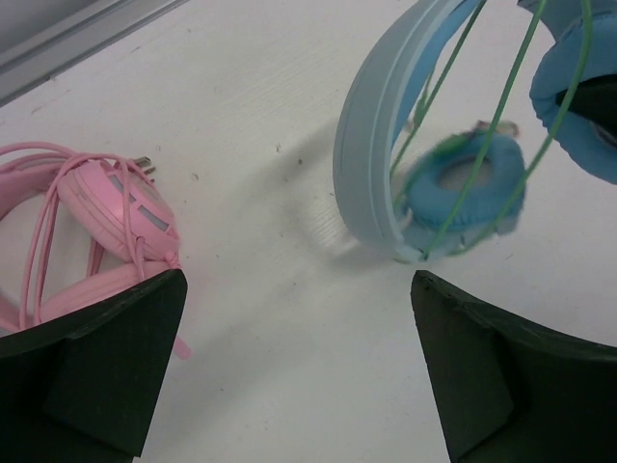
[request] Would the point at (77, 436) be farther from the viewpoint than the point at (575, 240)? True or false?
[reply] False
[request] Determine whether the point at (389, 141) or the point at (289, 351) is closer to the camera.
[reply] Looks like the point at (389, 141).
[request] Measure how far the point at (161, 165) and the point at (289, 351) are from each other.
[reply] Looks like 22.6 cm.
